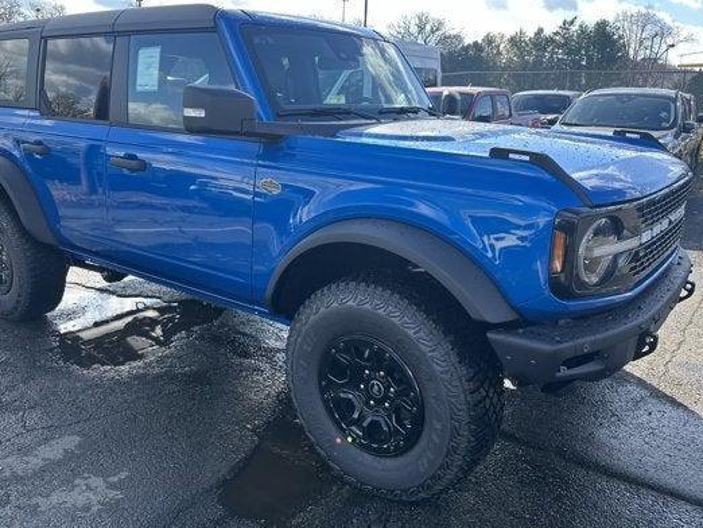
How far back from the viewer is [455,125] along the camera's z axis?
11.7 feet

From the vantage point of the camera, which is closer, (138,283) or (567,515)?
(567,515)

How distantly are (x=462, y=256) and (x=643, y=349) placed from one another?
892 mm

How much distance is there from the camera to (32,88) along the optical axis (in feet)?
13.9

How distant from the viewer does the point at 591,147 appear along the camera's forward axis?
10.0ft

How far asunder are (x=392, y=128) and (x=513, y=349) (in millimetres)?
1335

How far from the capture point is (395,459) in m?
2.75

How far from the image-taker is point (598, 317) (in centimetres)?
259

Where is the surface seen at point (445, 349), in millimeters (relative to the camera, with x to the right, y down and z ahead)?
(357, 327, 2514)

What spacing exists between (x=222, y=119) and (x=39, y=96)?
2126 millimetres

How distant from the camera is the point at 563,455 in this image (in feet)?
10.6

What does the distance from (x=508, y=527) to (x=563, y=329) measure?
33.6 inches

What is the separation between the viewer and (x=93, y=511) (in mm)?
2645

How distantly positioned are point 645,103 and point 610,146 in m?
7.36

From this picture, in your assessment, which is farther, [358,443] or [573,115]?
[573,115]

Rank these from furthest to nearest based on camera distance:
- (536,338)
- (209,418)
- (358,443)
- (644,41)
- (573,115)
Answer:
1. (644,41)
2. (573,115)
3. (209,418)
4. (358,443)
5. (536,338)

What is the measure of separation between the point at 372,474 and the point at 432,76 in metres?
25.9

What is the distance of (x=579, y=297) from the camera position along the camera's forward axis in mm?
2441

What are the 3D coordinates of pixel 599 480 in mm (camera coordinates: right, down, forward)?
(1131, 985, 3021)

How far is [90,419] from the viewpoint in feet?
11.1

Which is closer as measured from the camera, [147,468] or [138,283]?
[147,468]

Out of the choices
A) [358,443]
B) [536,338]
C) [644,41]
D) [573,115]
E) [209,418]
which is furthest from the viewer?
[644,41]

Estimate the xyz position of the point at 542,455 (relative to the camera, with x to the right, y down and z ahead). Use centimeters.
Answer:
(92, 93, 321)
